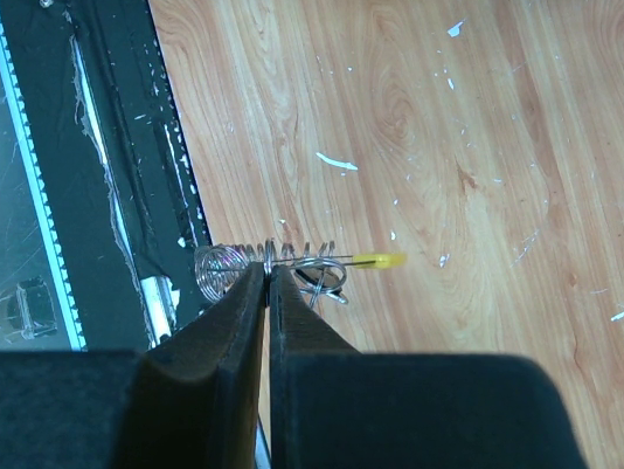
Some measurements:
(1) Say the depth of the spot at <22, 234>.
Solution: 35.1 cm.
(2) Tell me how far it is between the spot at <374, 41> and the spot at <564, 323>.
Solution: 26.3 cm.
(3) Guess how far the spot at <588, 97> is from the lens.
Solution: 35.4 cm.
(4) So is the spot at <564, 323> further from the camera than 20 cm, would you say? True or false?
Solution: True.
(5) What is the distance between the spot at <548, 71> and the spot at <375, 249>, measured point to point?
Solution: 19.1 cm.
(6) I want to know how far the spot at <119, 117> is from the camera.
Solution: 35.0 cm.
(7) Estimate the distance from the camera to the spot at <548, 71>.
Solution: 35.3 cm.
